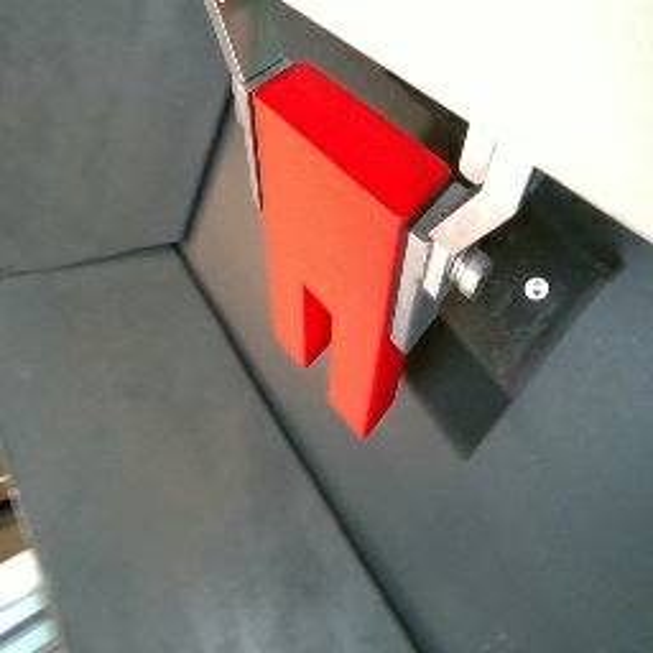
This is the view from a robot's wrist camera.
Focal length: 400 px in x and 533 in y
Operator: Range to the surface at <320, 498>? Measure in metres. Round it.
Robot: The surface at <320, 498> sits about 0.32 m away.
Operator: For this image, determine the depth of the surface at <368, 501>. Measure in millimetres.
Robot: It's about 303 mm away.
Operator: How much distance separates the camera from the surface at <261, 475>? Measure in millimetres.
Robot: Estimated at 327 mm.
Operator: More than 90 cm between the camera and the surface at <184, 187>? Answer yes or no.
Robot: no
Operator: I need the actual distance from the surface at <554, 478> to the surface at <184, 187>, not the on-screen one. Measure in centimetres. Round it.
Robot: approx 35 cm
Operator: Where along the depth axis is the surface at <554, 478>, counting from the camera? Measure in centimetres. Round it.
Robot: 23 cm from the camera.
